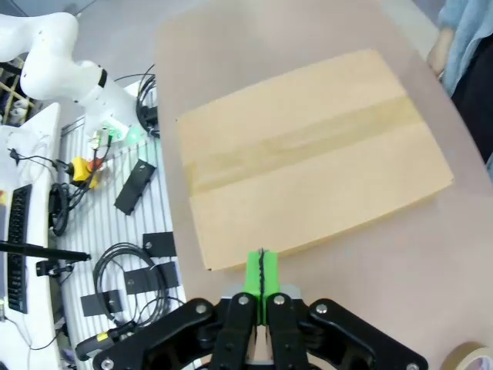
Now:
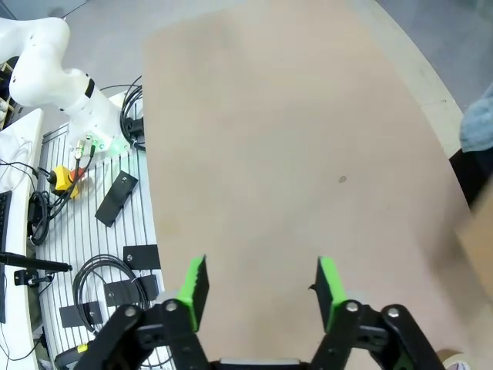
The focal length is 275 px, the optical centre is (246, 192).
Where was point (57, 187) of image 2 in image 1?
[75, 178]
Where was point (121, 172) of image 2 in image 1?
[139, 160]
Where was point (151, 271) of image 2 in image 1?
[170, 258]
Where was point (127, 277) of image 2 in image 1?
[146, 265]
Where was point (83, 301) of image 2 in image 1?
[103, 289]
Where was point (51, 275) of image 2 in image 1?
[72, 265]
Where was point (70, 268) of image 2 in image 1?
[89, 257]
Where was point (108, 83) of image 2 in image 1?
[123, 73]
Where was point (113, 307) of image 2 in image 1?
[133, 295]
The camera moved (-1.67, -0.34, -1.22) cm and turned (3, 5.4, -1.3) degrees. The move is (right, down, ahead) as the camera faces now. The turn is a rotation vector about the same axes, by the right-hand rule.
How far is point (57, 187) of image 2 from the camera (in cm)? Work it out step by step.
Match in image 1: (75, 178)
Lens distortion: too large to triangulate
Estimated depth ≈ 64.4 cm
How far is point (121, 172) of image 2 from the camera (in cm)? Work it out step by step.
Match in image 1: (139, 160)
Lens distortion: too large to triangulate
Estimated depth ≈ 69.6 cm
